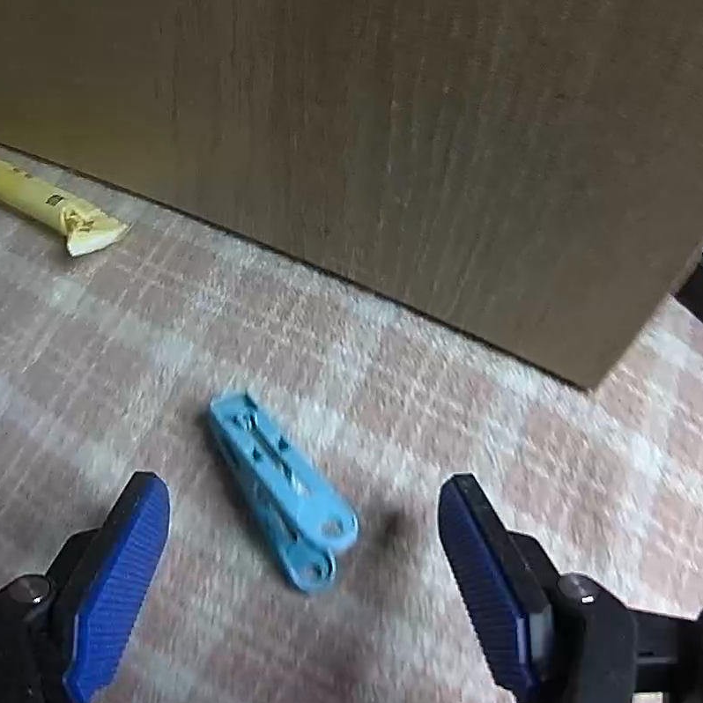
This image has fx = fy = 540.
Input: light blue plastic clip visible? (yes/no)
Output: yes
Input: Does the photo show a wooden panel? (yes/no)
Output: yes
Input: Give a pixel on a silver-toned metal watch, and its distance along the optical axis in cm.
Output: I can't answer that: there isn't a silver-toned metal watch in the photo.
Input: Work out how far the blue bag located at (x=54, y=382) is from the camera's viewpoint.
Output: I don't see any blue bag in this image.
